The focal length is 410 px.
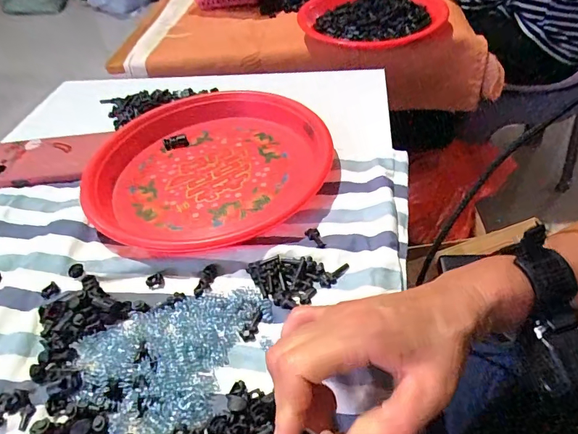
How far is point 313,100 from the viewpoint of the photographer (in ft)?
2.184

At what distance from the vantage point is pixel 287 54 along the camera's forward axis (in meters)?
0.752

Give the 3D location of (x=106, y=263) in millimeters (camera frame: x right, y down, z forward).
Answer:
(-164, 42, 374)

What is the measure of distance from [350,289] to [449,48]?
1.885 feet

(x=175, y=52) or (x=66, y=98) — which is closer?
(x=66, y=98)

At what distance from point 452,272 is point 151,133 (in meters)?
0.398

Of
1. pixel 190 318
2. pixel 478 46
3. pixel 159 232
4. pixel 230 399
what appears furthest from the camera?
pixel 478 46

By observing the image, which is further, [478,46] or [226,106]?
[478,46]

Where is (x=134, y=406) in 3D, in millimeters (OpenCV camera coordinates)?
(-101, 124, 271)

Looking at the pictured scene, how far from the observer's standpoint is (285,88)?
0.647m

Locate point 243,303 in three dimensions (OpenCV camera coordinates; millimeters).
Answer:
(-36, 69, 323)

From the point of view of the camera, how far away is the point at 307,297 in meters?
0.328

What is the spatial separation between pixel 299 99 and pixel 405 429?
0.555 metres

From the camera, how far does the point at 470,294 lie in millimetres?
241

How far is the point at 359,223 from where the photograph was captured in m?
0.375

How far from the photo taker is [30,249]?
39.7cm

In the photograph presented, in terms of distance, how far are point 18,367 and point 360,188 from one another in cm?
32.4

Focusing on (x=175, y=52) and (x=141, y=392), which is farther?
(x=175, y=52)

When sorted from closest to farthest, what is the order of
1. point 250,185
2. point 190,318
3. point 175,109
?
point 190,318 < point 250,185 < point 175,109

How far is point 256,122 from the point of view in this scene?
1.693 feet

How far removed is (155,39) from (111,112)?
381 mm

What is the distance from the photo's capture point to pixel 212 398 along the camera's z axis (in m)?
0.277
